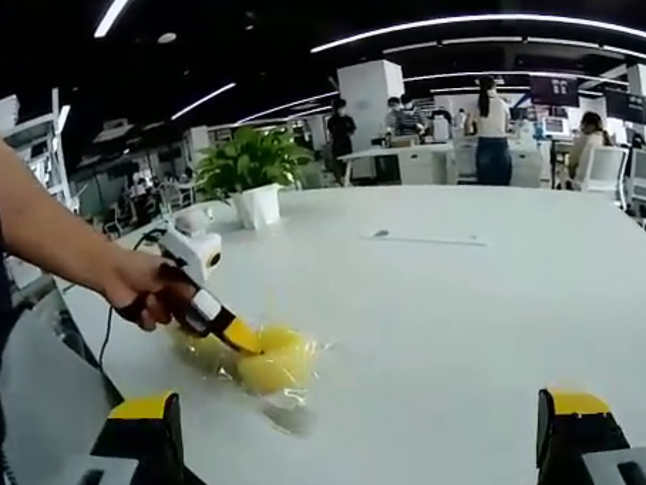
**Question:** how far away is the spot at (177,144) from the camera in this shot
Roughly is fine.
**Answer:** 5.6 metres

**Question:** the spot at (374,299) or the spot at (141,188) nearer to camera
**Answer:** The spot at (374,299)

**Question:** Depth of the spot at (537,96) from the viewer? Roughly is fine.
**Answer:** 2.2 metres

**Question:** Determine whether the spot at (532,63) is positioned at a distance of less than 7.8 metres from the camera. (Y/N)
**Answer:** Y

